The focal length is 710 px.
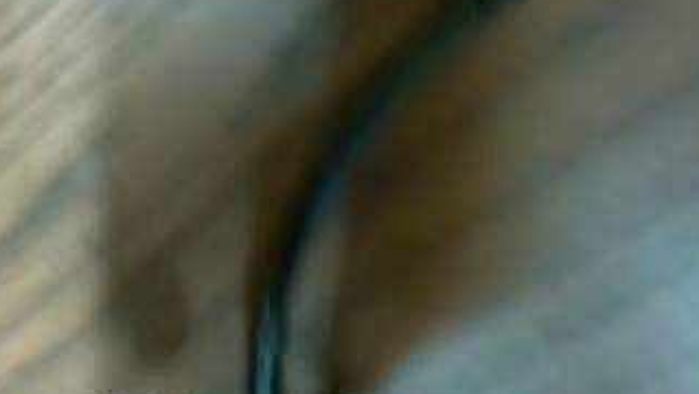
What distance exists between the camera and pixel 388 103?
8.5 cm

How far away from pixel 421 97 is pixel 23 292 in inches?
2.51

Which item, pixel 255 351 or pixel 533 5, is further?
pixel 255 351

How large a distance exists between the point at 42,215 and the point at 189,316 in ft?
0.08

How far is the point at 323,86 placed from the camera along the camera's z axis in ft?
0.28

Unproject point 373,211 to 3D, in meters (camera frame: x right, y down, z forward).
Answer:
(0.003, 0.002, 0.090)

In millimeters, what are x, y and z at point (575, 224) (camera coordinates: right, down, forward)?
(27, 3, 89)

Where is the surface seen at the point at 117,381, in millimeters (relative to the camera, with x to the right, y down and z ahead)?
(-35, 28, 105)

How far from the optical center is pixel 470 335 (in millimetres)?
96

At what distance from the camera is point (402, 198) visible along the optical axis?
8.9 cm

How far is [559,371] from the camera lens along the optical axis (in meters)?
0.10

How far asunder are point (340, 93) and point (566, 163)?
27 millimetres

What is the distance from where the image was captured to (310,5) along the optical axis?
81 millimetres

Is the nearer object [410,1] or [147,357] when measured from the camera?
[410,1]

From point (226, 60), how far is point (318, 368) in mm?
45

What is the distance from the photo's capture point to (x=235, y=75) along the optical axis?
8.5 cm

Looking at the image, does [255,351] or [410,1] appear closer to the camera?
[410,1]

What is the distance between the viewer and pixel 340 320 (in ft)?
0.32

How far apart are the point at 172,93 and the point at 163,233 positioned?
20 millimetres

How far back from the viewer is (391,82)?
84 millimetres
